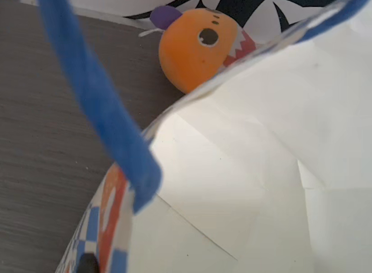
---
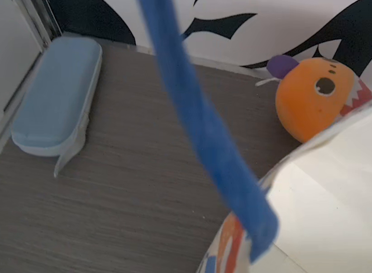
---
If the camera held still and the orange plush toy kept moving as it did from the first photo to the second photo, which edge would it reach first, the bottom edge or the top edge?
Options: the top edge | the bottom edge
the bottom edge
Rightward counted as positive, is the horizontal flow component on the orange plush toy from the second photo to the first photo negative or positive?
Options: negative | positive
negative
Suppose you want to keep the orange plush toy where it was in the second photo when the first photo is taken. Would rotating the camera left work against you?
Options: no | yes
no
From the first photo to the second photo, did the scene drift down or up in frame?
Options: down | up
down
